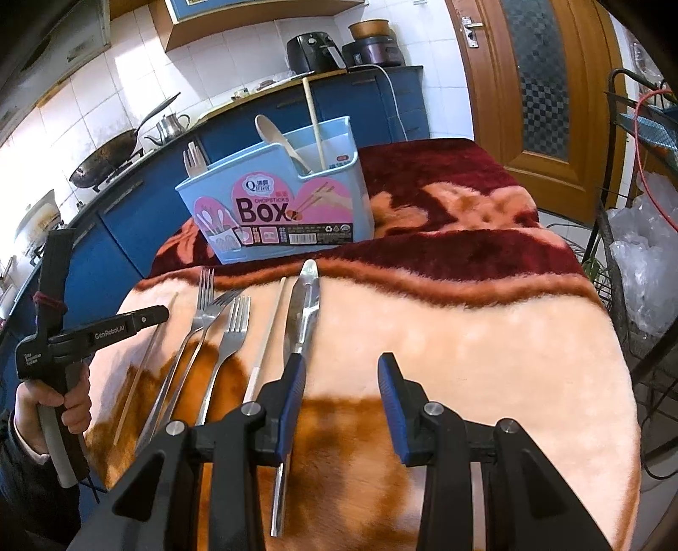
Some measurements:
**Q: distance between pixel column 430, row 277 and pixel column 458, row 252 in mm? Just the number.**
35

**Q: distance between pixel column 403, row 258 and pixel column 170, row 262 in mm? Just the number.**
361

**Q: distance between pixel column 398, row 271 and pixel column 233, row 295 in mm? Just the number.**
150

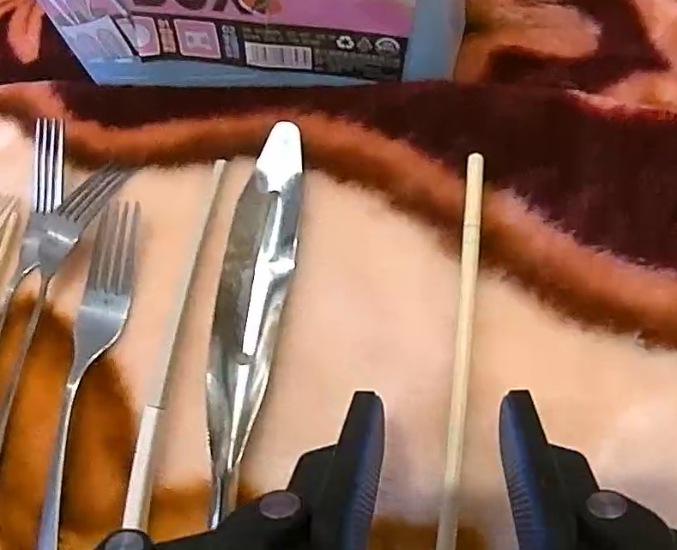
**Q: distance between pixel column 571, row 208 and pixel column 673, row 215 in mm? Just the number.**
34

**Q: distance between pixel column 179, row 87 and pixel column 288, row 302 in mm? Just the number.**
119

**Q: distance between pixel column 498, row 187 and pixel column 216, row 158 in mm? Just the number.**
102

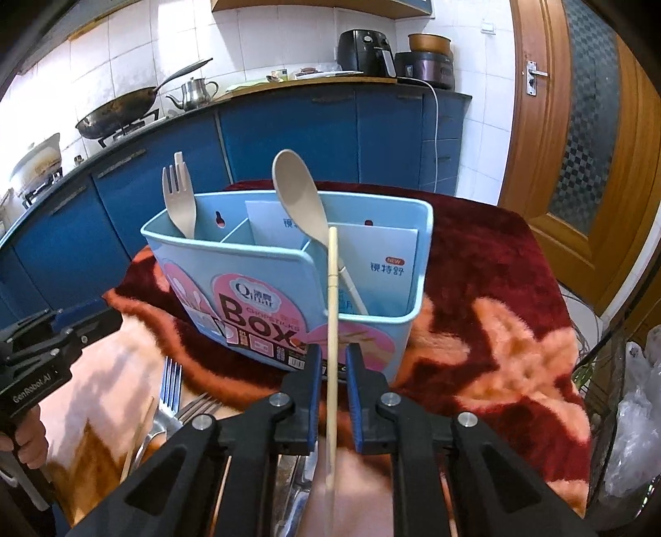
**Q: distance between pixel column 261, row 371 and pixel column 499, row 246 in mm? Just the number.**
299

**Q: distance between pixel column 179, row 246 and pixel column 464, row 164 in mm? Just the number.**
1536

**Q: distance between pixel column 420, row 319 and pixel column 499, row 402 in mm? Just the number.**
97

